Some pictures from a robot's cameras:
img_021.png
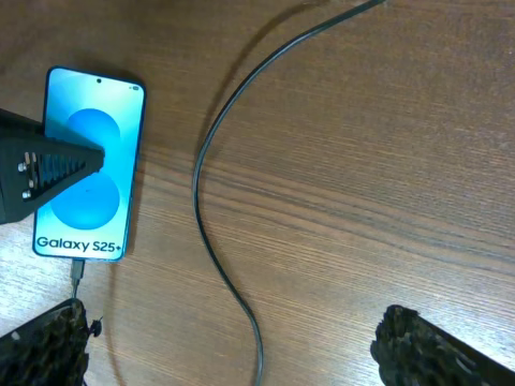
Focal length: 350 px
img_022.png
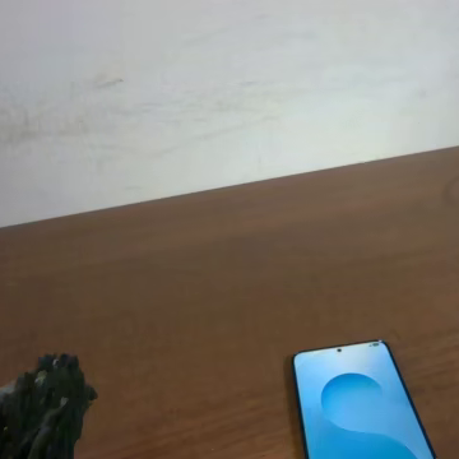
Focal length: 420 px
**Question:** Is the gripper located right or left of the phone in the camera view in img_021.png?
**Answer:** right

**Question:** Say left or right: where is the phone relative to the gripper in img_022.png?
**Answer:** right

